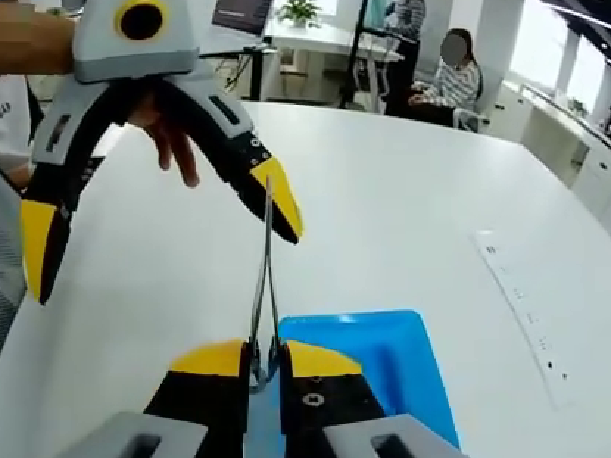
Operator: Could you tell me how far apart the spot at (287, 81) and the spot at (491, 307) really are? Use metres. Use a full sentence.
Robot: Measured in 3D, the distance from the spot at (287, 81) to the spot at (491, 307) is 3.138 metres.
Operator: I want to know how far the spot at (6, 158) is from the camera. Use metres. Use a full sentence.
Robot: The depth at the spot at (6, 158) is 0.485 metres.
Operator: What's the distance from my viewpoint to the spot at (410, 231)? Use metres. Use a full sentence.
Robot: The camera sees the spot at (410, 231) at a depth of 0.417 metres.
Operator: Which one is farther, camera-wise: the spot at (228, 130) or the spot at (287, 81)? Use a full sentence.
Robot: Between the spot at (228, 130) and the spot at (287, 81), the more distant from the lens is the spot at (287, 81).
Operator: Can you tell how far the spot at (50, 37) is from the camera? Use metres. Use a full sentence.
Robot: The spot at (50, 37) has a depth from the camera of 0.150 metres.
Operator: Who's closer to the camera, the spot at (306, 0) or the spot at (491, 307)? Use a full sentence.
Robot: Looking at the spot at (306, 0) and the spot at (491, 307), what sits nearer the lens is the spot at (491, 307).
